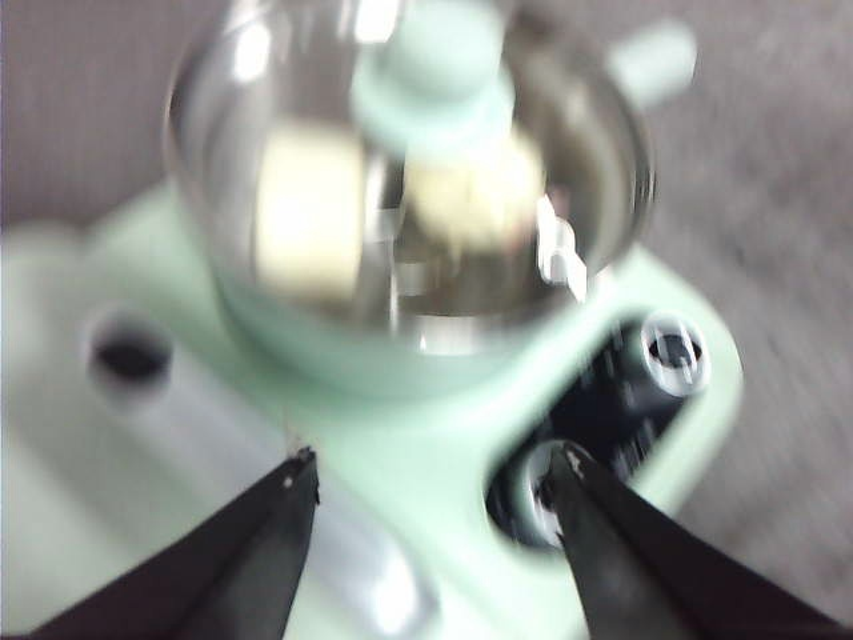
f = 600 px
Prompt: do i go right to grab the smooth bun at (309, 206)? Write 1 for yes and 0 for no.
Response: 0

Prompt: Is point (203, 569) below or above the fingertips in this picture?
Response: below

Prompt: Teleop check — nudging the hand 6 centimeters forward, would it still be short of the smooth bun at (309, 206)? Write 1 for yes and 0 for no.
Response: 1

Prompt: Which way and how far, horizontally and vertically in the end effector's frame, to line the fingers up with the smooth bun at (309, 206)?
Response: 4.5 centimeters left, 3.5 centimeters up

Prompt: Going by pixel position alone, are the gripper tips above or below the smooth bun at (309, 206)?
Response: below

